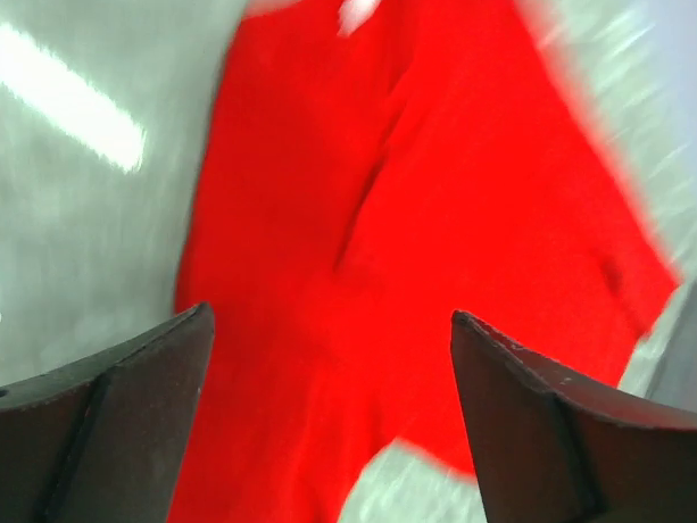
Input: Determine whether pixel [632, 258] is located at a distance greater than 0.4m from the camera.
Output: yes
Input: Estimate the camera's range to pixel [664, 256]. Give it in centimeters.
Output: About 63.0cm.
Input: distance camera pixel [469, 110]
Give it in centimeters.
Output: Maybe 36.5cm.
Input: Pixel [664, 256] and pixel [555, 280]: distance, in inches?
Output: Estimated: 10.9in.
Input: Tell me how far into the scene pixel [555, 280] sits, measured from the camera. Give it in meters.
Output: 0.477m.
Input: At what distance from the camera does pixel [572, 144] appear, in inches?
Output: 18.3in, roughly.
